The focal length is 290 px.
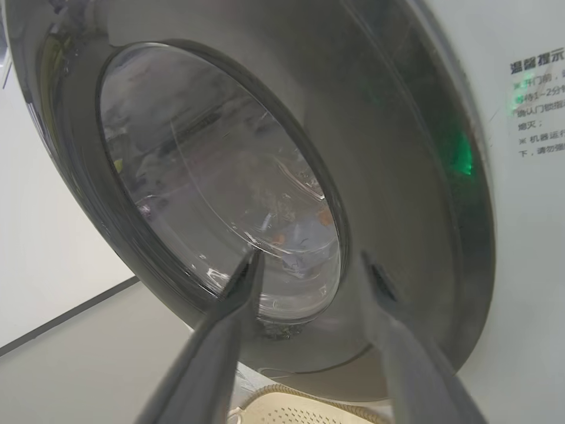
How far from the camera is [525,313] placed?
0.153 metres

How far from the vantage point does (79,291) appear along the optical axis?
1.355 m

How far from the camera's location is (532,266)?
0.137 m

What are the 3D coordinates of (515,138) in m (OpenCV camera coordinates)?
(0.099, -0.031, 0.114)

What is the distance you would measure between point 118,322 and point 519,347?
1.308 m

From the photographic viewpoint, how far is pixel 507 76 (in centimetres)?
10.5

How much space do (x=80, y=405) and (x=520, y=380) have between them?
1.102 m

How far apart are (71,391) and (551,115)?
124.8 cm

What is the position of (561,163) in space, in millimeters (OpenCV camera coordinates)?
(116, -20, 109)

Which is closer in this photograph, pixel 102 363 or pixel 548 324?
pixel 548 324

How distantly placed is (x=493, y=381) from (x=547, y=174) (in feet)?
0.536

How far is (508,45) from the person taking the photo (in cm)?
9.9

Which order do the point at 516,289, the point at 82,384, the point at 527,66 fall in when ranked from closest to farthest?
the point at 527,66
the point at 516,289
the point at 82,384

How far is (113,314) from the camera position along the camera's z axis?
1.234 m

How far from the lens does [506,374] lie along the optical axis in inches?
7.21

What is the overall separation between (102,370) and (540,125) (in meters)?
1.189

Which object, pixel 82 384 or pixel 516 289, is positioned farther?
pixel 82 384

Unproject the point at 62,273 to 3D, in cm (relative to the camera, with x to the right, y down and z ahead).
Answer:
(-97.4, 27.3, 131.2)

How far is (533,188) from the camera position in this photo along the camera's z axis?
0.390 ft

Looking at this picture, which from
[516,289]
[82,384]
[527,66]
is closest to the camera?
[527,66]

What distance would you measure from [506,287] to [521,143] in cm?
8.4

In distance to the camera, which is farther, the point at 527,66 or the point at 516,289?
the point at 516,289

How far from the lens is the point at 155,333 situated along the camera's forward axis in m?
0.981
